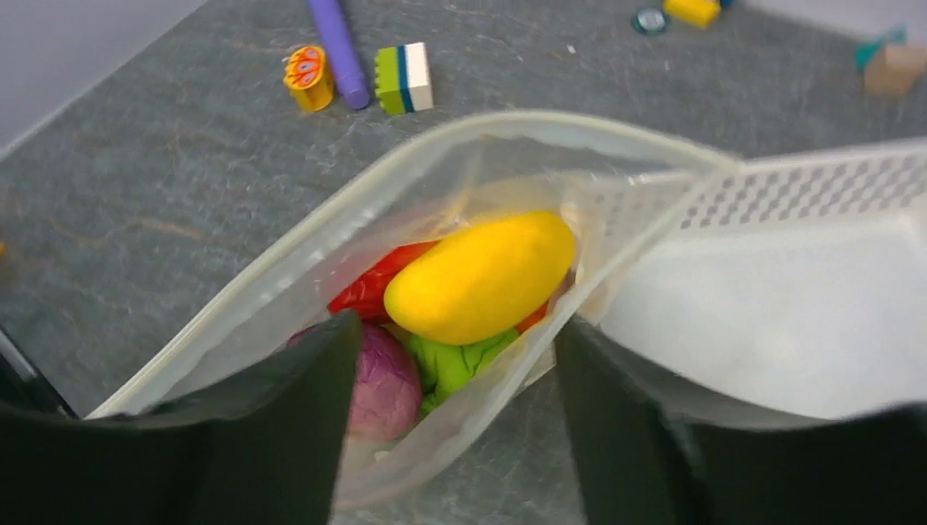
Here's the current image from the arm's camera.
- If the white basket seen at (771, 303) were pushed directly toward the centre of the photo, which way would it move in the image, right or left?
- Left.
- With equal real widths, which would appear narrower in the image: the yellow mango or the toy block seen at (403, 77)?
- The toy block.
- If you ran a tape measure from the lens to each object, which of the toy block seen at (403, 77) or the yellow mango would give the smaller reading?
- The yellow mango.
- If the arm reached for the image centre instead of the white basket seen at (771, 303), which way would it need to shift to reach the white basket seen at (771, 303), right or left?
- Right.
